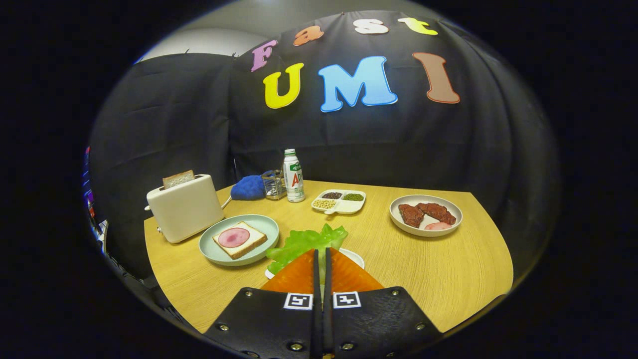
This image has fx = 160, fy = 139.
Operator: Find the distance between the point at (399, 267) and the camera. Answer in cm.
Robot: 23.2
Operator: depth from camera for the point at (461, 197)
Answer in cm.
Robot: 46.3
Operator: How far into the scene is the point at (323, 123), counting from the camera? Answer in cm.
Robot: 72.3
